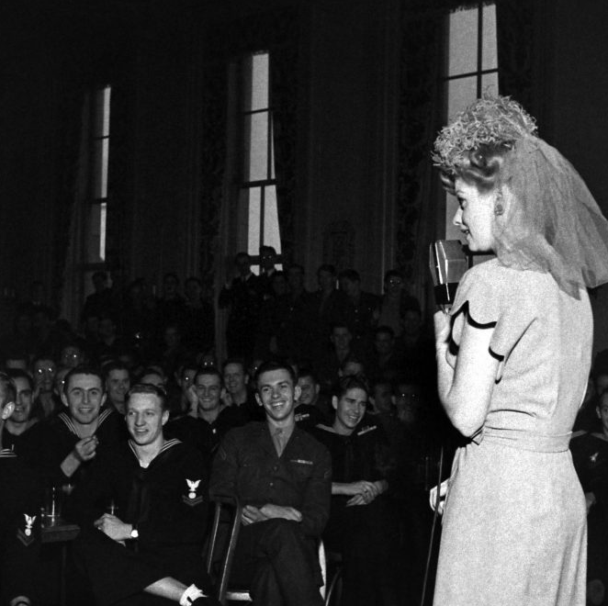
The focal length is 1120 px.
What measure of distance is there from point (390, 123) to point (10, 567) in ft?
25.9

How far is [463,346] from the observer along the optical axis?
1.96m

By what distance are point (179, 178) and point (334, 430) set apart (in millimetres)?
7205

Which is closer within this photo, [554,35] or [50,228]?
[554,35]

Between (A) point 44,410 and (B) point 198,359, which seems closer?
(A) point 44,410

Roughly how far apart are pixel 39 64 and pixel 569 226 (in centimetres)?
1302

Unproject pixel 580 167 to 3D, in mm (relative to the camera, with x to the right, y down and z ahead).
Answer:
(2243, -1099, 9150)

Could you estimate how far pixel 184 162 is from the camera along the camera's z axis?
12.4 m

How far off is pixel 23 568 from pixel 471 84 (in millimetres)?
7845

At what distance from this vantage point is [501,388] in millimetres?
2032

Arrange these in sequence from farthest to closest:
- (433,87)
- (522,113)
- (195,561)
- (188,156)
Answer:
(188,156), (433,87), (195,561), (522,113)

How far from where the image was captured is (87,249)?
541 inches

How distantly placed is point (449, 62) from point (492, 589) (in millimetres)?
8952

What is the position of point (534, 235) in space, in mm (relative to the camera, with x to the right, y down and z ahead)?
(411, -121, 2017)

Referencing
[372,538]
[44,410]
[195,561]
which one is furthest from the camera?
[44,410]

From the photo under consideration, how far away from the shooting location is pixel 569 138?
9.24 m

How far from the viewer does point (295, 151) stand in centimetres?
1140

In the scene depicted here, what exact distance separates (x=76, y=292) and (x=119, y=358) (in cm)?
707

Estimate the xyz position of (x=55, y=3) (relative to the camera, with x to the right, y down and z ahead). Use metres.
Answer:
(-3.02, -3.65, 13.49)

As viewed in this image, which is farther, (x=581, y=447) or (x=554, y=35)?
(x=554, y=35)

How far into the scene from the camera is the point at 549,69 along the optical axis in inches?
371

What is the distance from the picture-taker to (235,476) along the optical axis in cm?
490

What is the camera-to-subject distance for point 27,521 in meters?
3.34
